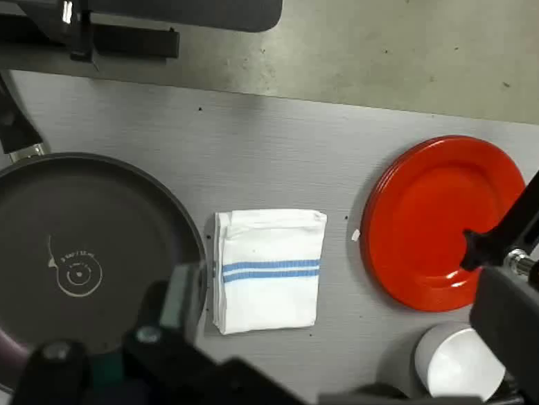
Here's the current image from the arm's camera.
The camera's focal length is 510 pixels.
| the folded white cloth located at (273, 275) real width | 14.5 cm |
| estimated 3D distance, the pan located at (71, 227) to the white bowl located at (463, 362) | 58.6 cm |
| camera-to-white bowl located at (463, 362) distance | 74.9 cm |
